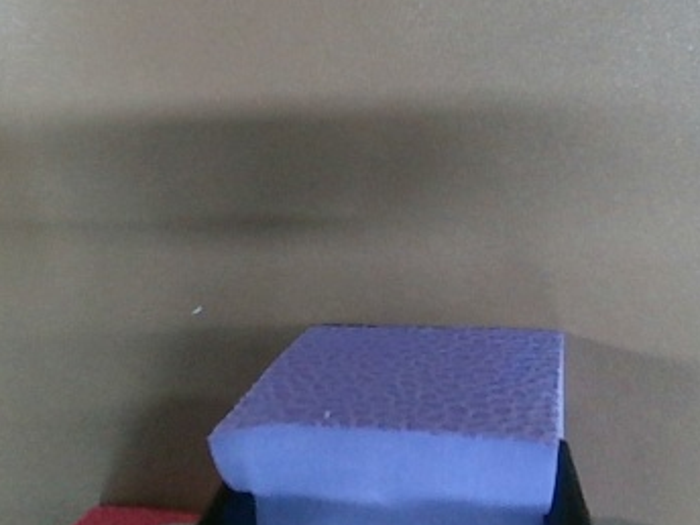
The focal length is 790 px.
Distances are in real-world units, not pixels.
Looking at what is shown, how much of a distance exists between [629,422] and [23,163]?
0.163 metres

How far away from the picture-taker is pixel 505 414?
0.138 m

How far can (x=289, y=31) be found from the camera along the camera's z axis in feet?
0.593

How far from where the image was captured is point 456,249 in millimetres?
179

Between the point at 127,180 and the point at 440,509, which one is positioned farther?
the point at 127,180

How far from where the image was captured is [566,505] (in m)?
0.130

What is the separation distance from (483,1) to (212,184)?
0.078 metres

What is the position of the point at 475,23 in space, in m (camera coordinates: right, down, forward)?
(0.027, -0.052, 0.167)

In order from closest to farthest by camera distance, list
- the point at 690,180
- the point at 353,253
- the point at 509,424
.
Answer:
the point at 509,424 → the point at 690,180 → the point at 353,253

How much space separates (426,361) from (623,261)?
0.049 metres

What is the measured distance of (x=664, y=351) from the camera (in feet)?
0.561

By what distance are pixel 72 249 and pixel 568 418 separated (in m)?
0.131

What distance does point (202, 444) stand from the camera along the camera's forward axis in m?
0.214

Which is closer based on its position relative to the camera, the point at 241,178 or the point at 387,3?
the point at 387,3

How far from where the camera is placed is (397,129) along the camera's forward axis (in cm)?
17.8

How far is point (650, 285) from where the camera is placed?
16.8 cm

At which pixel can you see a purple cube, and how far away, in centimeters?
(393, 483), 13.5 centimeters

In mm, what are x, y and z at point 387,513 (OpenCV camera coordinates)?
(7, 42, 137)
